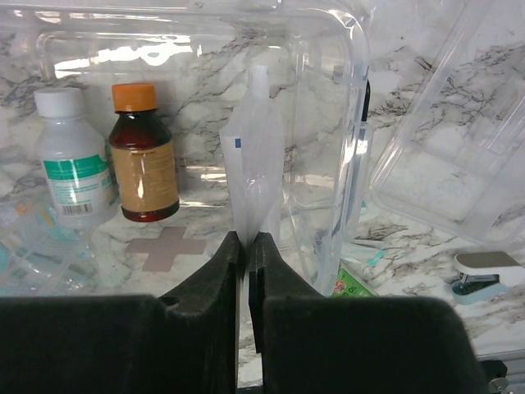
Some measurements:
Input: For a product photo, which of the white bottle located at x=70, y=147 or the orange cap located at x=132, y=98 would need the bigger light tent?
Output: the white bottle
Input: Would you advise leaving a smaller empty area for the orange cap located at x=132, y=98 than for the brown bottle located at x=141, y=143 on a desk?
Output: yes
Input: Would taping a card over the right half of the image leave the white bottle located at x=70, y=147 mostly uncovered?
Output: yes
